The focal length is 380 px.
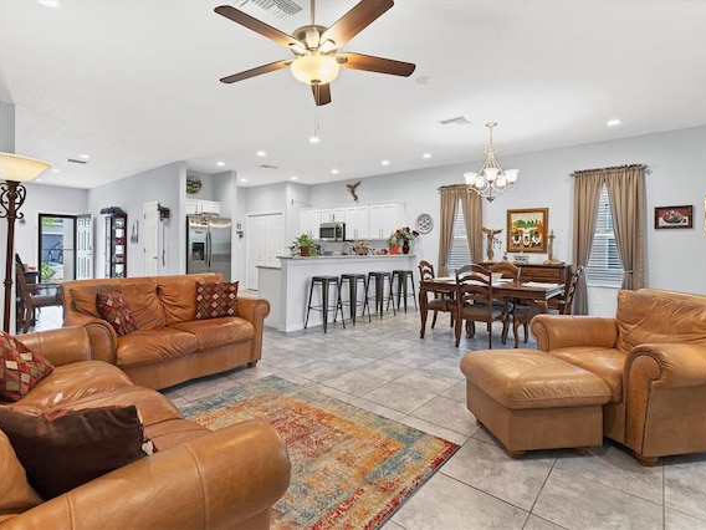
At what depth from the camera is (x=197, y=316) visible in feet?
12.1

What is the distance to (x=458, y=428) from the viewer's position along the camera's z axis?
2527 millimetres

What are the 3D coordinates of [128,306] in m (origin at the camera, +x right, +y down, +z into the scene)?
(-1.95, 0.36, 3.28)

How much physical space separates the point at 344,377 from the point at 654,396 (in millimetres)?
2271

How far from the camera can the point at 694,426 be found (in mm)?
2066

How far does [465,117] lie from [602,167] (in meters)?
2.62

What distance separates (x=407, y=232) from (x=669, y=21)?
525 cm

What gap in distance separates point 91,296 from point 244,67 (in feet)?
7.96

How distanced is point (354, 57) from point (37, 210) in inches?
419

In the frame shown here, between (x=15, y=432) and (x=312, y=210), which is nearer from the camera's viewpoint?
(x=15, y=432)

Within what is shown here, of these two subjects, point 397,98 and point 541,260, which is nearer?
point 397,98

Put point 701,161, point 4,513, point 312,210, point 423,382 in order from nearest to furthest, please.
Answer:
1. point 4,513
2. point 423,382
3. point 701,161
4. point 312,210

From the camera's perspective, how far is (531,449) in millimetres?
2153

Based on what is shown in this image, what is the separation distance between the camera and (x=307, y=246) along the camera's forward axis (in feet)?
18.5

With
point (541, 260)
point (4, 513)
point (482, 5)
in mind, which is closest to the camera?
point (4, 513)

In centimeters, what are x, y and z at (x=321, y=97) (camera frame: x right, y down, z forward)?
(-25, -129, 292)

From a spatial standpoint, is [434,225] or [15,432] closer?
[15,432]

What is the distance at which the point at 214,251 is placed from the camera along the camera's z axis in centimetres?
817

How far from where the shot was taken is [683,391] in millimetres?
2018

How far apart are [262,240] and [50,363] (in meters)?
7.63

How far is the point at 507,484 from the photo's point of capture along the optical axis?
6.36 ft

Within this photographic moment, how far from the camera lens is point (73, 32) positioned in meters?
2.93

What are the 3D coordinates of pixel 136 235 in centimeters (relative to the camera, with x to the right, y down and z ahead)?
(-478, -64, 833)
